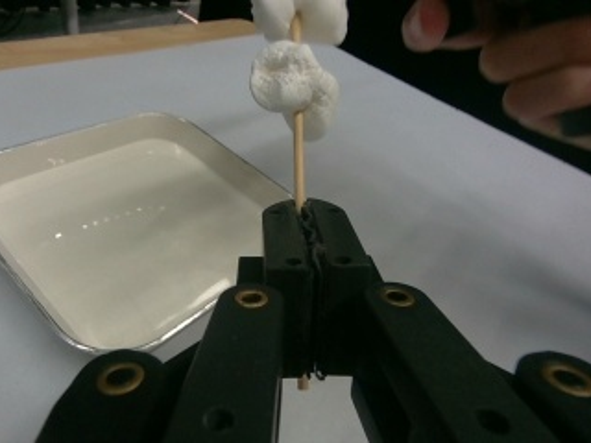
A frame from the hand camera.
d(the shallow white tray at <111, 222>, point <556, 327>) (centimeters): 27.5
straight-line distance the white marshmallow at <292, 83> to point <486, 220> (centimeters): 27.2
the shallow white tray at <111, 222> vs the white marshmallow at <292, 83> nearer: white marshmallow
point <253, 229> to point <159, 133> straight line (centimeters): 10.7
depth to point <253, 229> (centimeters): 24.5
est. distance point <180, 37> to point <24, 248> (centimeters): 36.6
front-most of point <180, 37>, point <486, 220>: point <486, 220>
point <24, 248> range from camera (centimeters): 19.1
